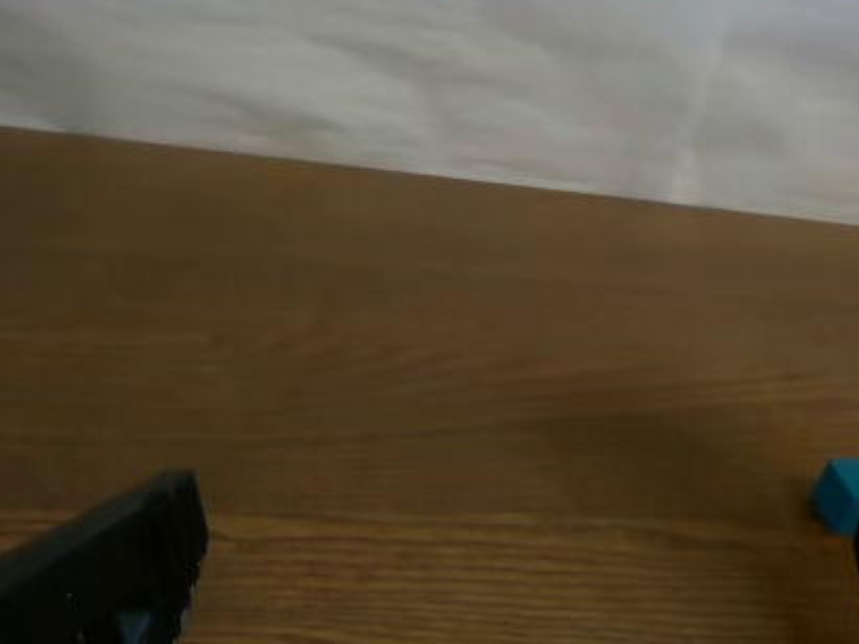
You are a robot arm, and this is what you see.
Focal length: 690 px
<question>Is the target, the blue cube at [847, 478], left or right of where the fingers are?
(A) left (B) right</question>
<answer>B</answer>
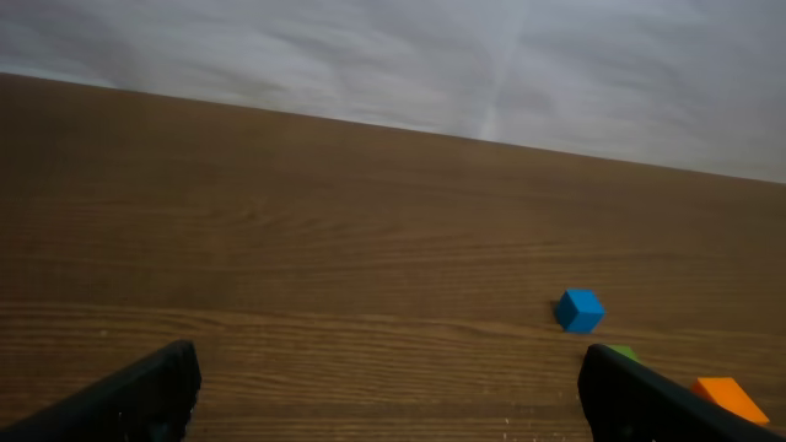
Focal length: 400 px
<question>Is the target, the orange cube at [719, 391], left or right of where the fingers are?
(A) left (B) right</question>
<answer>B</answer>
